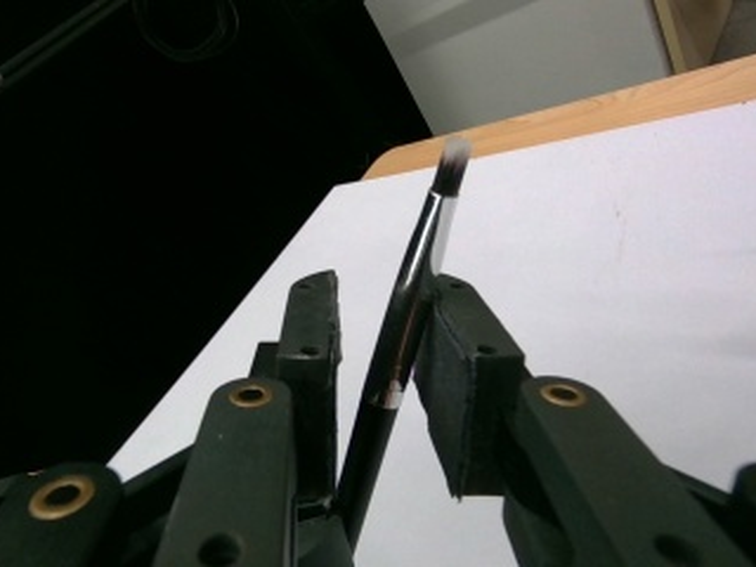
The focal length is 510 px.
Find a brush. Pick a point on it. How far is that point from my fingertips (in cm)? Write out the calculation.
Where the fingertips would meet: at (374, 322), depth ≈ 11.2 cm
Brush: at (407, 313), depth ≈ 8.1 cm
Ahead = object depth - fingertip depth = 8.1 - 11.2 = -3.1 cm
Right of the fingertips ≈ 0.3 cm
Down from the fingertips ≈ -0.4 cm
Total distance = √(ahead² + right² + down²) = √((-3.1)² + 0.3² + (-0.4)²) = 3.1 cm
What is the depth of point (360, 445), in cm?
10.0
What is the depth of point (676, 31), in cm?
122.0
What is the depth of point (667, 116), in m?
0.384
